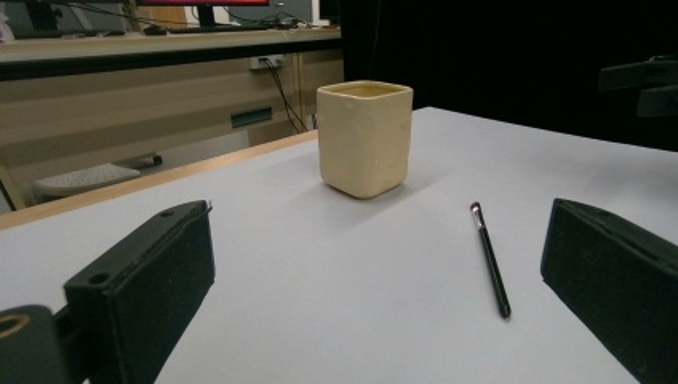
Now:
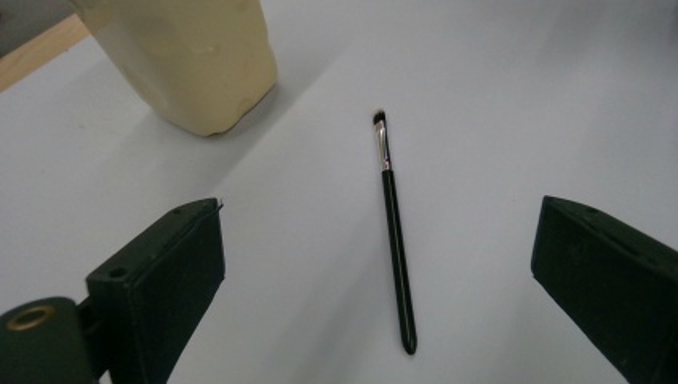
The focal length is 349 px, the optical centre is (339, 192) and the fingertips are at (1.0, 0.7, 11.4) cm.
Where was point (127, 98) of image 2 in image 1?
[307, 174]
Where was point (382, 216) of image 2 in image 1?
[480, 251]
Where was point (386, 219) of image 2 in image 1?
[482, 252]
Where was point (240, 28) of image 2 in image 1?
[400, 137]
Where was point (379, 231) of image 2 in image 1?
[478, 259]
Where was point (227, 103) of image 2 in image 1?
[379, 178]
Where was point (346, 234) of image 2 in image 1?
[453, 256]
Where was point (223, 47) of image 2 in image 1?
[390, 141]
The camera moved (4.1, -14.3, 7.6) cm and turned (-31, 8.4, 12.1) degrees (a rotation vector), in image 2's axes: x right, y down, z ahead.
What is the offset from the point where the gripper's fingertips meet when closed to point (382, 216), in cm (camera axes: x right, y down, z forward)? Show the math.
In image 1: (480, 251)
Lens distortion: small
Without the rotation = (480, 251) rotated by (31, -8.4, -12.1) degrees = (420, 30)
Disparity in y = 30 - 216 = -186 px
Pixels from centre = 30 - 192 = -162 px
Depth = (focal length * move down - pixels from centre * move ahead) / disparity = (349 * (-14.3) - (-162) * 7.6) / (-186) = (-4990.7 - (-1231.2)) / (-186) = -3759.5 / (-186) = 20.2 cm
Right of the camera = (x - centre x) * depth / focal length = (382 - 339) * 20.2 / 349 = 2.5 cm
Down from the camera = (y - centre y) * depth / focal length = (216 - 192) * 20.2 / 349 = 1.4 cm
From the fingertips = (right, down, depth) - fingertips = (2.5, 1.4, 20.2) - (1.0, 0.7, 11.4) = (1.5, 0.7, 8.8) cm
Between the fingers? no
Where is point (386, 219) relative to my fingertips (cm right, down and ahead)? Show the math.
In image 1: (482, 252)
Lens distortion: small
Without the rotation = (482, 252) rotated by (31, -8.4, -12.1) degrees = (422, 31)
Disparity in y = 31 - 219 = -188 px
Pixels from centre = 31 - 192 = -161 px
Depth = (focal length * move down - pixels from centre * move ahead) / disparity = (349 * (-14.3) - (-161) * 7.6) / (-188) = (-4990.7 - (-1223.6)) / (-188) = -3767.1 / (-188) = 20.0 cm
Right of the camera = (x - centre x) * depth / focal length = (386 - 339) * 20.0 / 349 = 2.7 cm
Down from the camera = (y - centre y) * depth / focal length = (219 - 192) * 20.0 / 349 = 1.5 cm
From the fingertips = (right, down, depth) - fingertips = (2.7, 1.5, 20.0) - (1.0, 0.7, 11.4) = (1.7, 0.8, 8.6) cm
Between the fingers? no
